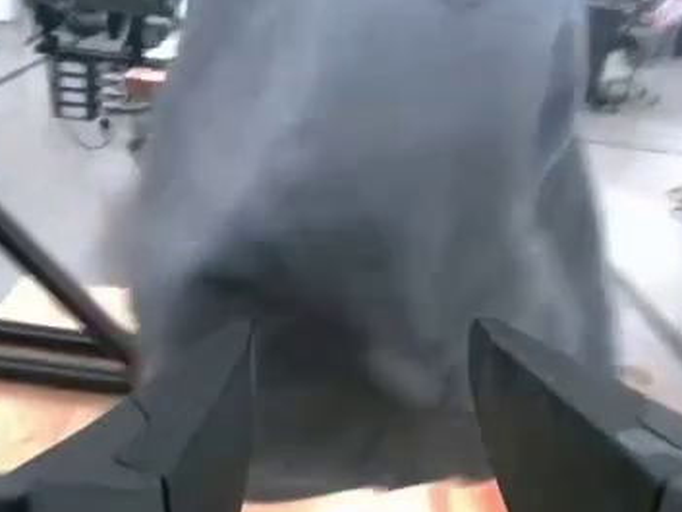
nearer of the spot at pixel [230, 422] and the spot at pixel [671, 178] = the spot at pixel [230, 422]
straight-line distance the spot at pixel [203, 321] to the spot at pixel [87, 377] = 54cm
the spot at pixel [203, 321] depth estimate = 13cm
